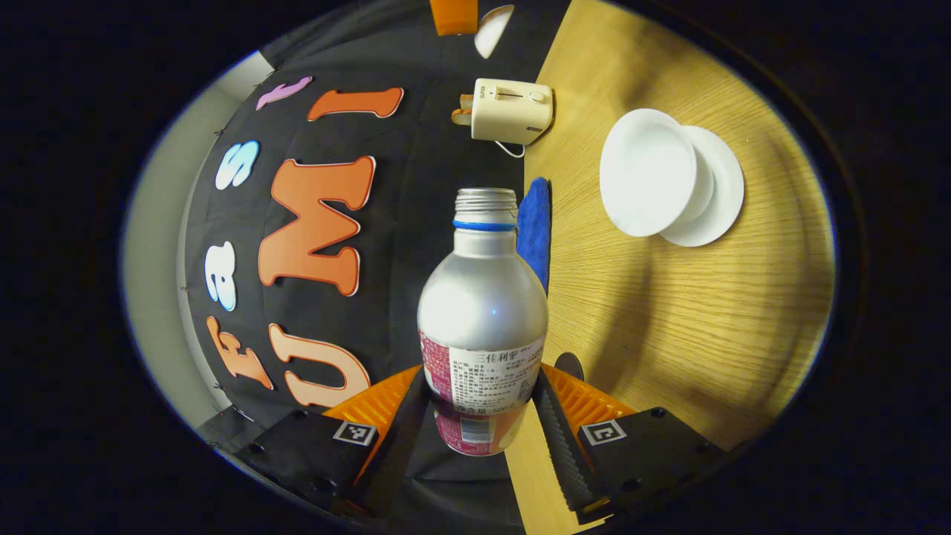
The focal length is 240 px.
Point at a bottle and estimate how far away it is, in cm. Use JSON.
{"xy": [484, 303], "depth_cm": 8.7}
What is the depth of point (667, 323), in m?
0.125
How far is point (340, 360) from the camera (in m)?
0.477
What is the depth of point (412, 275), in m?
0.507
